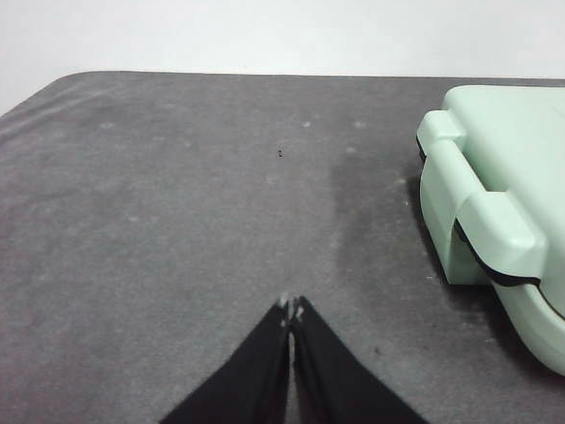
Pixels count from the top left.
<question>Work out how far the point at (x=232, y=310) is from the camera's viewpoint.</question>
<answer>277 mm.</answer>
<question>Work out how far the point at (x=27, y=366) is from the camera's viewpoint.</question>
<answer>246 mm.</answer>
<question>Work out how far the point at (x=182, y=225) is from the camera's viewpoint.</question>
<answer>353 mm.</answer>
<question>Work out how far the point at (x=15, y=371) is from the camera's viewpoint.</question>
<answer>243 mm.</answer>
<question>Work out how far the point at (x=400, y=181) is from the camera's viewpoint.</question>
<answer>404 mm.</answer>
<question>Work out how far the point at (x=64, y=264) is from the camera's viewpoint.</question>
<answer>315 mm.</answer>
